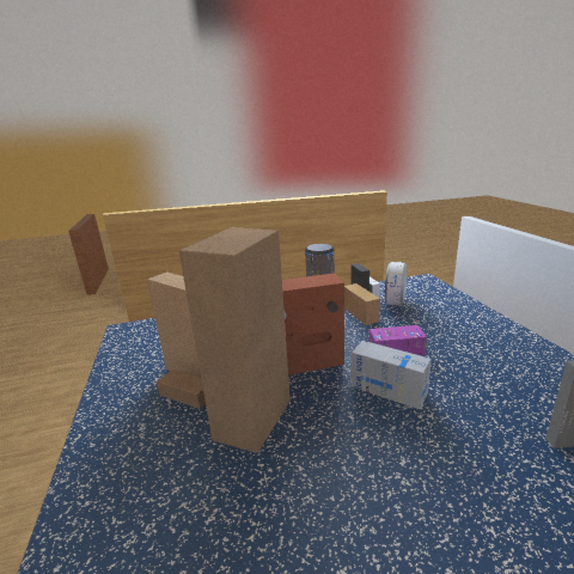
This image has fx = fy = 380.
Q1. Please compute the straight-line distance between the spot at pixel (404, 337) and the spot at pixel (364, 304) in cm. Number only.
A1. 12

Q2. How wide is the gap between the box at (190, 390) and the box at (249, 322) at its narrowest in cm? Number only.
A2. 4

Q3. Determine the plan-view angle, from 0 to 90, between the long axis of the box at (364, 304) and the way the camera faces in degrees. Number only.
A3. 20

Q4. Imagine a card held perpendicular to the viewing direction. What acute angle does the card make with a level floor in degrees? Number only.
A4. 67

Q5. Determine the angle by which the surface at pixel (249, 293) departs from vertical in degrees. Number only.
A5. 0

